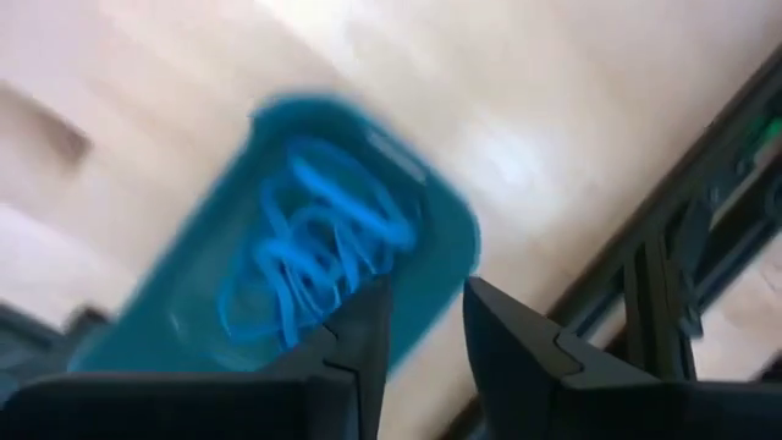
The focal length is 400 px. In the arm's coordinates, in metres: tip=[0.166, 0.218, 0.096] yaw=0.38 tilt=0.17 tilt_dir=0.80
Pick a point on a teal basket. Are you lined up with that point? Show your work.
Teal basket: at (320, 245)
Where the gripper would land: (385, 207)
Gap right in the image ≈ -0.032 m
Gap up in the image ≈ -0.016 m
Image right, in the arm's axes = (cos(yaw), sin(yaw)) = (cos(0.38), sin(0.38)) = (0.929, 0.371)
Image up, in the arm's axes = (-sin(yaw), cos(yaw)) = (-0.371, 0.929)
Move = gap right × image right + gap up × image up = -0.032 × (0.929, 0.371) + (-0.016) × (-0.371, 0.929) = (-0.024, -0.027) m
Target = tip + move = (0.166, 0.218) + (-0.024, -0.027) = (0.142, 0.191) m
Length of the move = √((-0.024)² + (-0.027)²) = 0.036 m
Lined up (within 0.02 m)? 0.036 ≥ 0.02, so no
